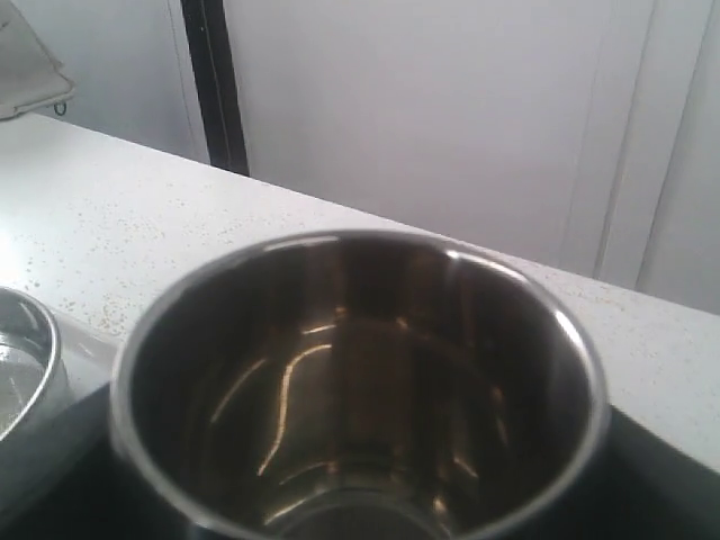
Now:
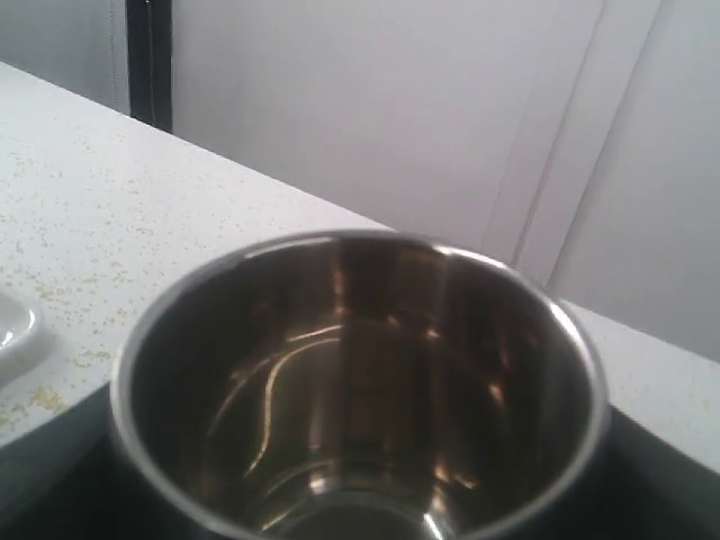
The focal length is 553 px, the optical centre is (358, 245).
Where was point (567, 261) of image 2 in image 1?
[658, 246]
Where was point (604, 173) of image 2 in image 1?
[686, 152]
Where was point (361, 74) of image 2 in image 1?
[418, 89]
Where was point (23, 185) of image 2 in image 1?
[134, 256]
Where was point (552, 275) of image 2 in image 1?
[643, 264]
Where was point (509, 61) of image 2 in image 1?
[567, 53]
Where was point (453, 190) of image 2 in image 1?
[526, 189]
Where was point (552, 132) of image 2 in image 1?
[623, 117]
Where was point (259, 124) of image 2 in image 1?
[326, 150]
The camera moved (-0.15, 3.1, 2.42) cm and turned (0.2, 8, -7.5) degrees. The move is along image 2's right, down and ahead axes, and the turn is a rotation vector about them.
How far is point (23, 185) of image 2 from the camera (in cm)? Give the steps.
Same point in image 1: (134, 256)
Lens distortion: small
With the camera's turn undone = (134, 256) rotated by (-0.2, -8, 7.5) degrees = (39, 222)
Parallax in y = 222 - 185 = 37 px
Pixels from centre = 222 - 245 = -23 px
Depth = (focal length * move down - pixels from centre * move ahead) / parallax = (553 * 3.1 - (-23) * 2.42) / 37 = (1714.3 - (-55.66)) / 37 = 1769.96 / 37 = 47.8 cm
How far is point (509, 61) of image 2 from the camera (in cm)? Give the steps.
Same point in image 1: (567, 53)
Lens distortion: small
With the camera's turn undone = (567, 53) rotated by (-0.2, -8, 7.5) degrees = (504, 86)
Parallax in y = 86 - 61 = 25 px
Pixels from centre = 86 - 245 = -159 px
Depth = (focal length * move down - pixels from centre * move ahead) / parallax = (553 * 3.1 - (-159) * 2.42) / 25 = (1714.3 - (-384.78)) / 25 = 2099.08 / 25 = 84.0 cm
